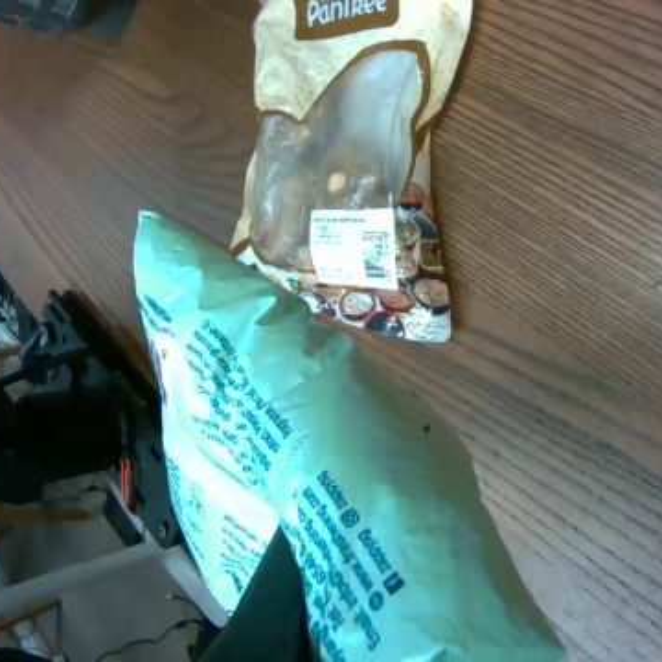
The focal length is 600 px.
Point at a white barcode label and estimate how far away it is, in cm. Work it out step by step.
Location: (352, 232)
Edges: (353, 210), (353, 284)
Apparent span = 284 − 210 = 74 px
Real span ≈ 3.7 cm
Distance = focal length × real span / apparent span = 600 × 3.7 / 74 = 30.0 cm
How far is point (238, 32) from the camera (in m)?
0.399
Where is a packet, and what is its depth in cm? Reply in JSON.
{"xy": [355, 56], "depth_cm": 32.3}
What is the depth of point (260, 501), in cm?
9.8
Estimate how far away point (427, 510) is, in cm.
8.2
